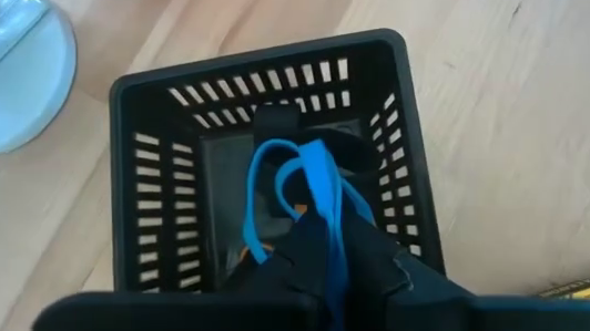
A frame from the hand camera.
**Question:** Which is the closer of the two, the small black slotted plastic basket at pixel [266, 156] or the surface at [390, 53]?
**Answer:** The surface at [390, 53]

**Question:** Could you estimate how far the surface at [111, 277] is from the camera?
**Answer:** 18.6 centimetres

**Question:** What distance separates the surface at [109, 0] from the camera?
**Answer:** 20.9 centimetres

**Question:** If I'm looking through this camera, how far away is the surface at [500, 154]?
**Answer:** 16.5 centimetres

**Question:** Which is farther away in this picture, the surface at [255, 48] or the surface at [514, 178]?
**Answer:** The surface at [255, 48]

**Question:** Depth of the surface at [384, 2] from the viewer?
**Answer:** 18.3 centimetres

